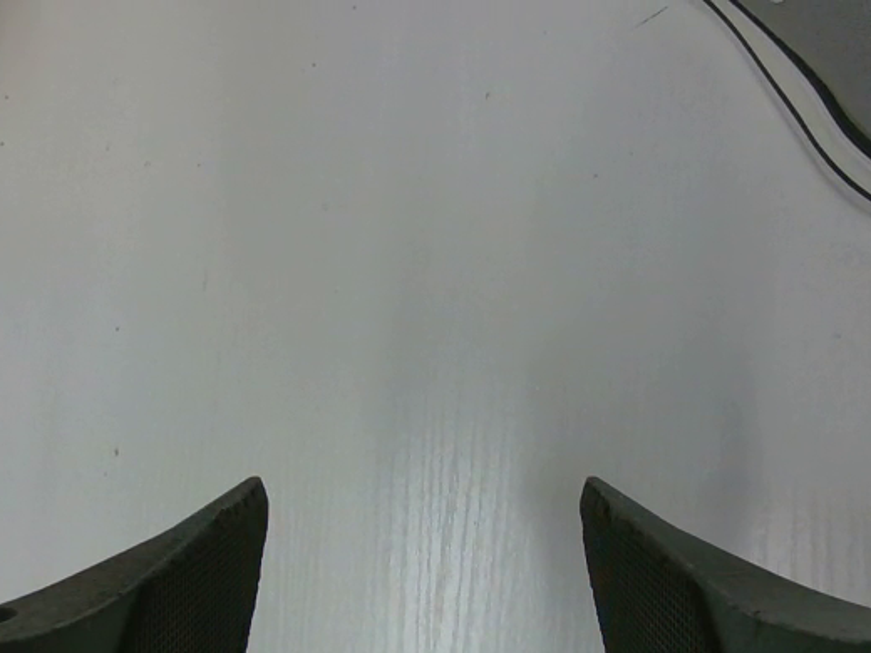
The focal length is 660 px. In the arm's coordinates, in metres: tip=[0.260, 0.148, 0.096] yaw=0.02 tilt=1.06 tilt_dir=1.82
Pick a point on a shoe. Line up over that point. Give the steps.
Shoe: pixel (865, 76)
Going straight down, the gripper lands at: (515, 496)
Offset right in the picture: about 0.112 m
Offset up in the picture: about 0.121 m
Picture right, in the arm's axes = (cos(yaw), sin(yaw)) = (cos(0.02), sin(0.02)) = (1.000, 0.020)
Picture up, in the arm's axes = (-sin(yaw), cos(yaw)) = (-0.020, 1.000)
Move = offset right * picture right + offset up * picture up = 0.112 * (1.000, 0.020) + 0.121 * (-0.020, 1.000) = (0.110, 0.123) m
Goal = tip + move = (0.260, 0.148) + (0.110, 0.123) = (0.370, 0.271) m
Length of the move = sqrt(0.110^2 + 0.123^2) = 0.165 m
Lined up to begin with (within 0.02 m)? 0.165 >= 0.02, so no
